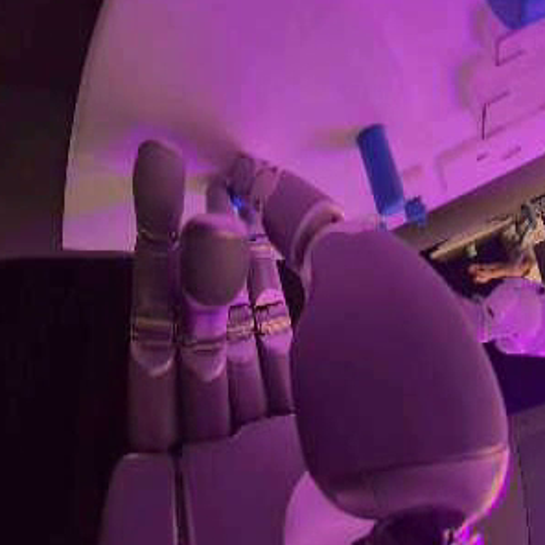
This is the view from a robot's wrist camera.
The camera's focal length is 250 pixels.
How far back from the lens is the spot at (x=120, y=98), in millimetres? Roughly is fine.

77

Along the viewing direction, how far away is the spot at (x=413, y=45), in millimetres? Roughly is fine.

80

What distance is the spot at (x=413, y=100) from the camera at, in millimetres? Roughly is fine.

111

what is distance of the spot at (x=273, y=69) to the camera
[millimetres] Roughly is fine.

85

Which object has the greater depth, the spot at (x=131, y=120) or the spot at (x=398, y=8)?

spot at (x=131, y=120)

i need the depth for the spot at (x=459, y=164)
[millimetres] Roughly is fine.

187

